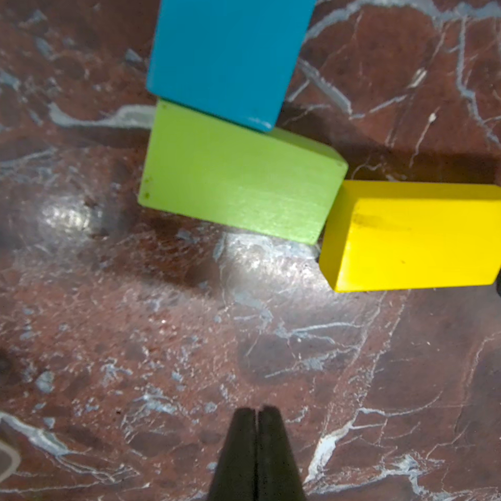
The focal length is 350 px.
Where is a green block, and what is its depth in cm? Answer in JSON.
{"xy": [239, 180], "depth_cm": 8.7}
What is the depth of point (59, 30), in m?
0.077
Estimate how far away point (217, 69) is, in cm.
7.4
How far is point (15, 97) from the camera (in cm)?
8.1
